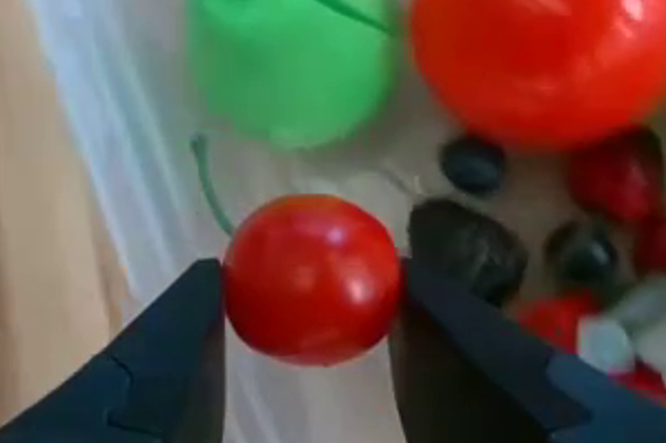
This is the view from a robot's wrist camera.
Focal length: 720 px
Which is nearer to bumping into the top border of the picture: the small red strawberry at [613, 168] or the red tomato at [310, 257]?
the small red strawberry
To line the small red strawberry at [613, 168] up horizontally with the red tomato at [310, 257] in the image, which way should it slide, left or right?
left
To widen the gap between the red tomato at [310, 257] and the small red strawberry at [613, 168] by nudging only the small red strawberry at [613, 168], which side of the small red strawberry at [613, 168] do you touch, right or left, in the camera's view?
left
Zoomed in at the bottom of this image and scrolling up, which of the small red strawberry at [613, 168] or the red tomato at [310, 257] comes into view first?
the red tomato
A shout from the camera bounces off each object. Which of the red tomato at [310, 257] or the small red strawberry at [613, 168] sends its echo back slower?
the small red strawberry
